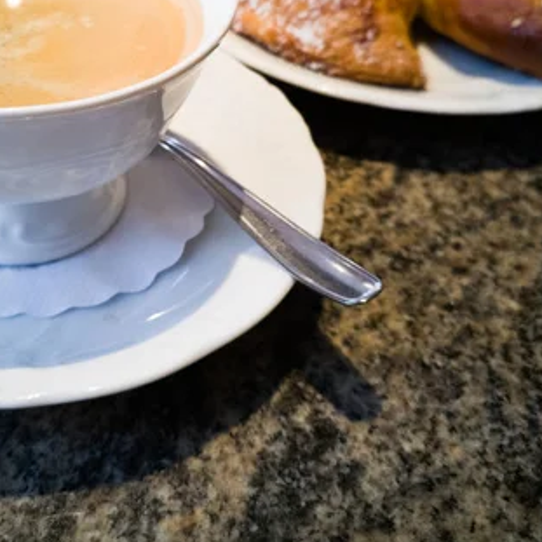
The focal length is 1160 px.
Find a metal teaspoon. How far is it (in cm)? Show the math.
Pixel: (277, 232)
Edge pixels: (161, 140), (368, 300)
Span in the image = sqrt((368 - 161)^2 + (300 - 140)^2) = 262 px
Actual span: about 6.4 cm
Distance from the camera = focal length * actual span / span in the image = 1160 * 6.4 / 262 = 28.3 cm
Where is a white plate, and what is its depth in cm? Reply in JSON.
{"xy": [23, 347], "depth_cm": 27.0}
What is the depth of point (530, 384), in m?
0.289
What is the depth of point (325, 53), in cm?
37.8
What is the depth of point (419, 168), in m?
0.356
